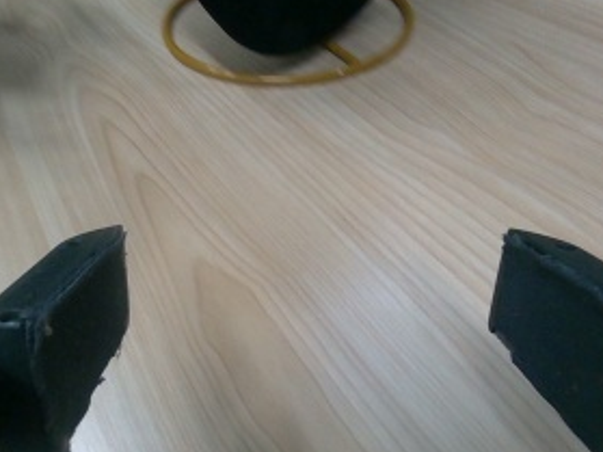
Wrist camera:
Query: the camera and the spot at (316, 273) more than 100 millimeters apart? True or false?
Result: true
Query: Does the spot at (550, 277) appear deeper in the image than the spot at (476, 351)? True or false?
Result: false
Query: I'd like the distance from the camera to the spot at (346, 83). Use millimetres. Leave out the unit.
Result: 258
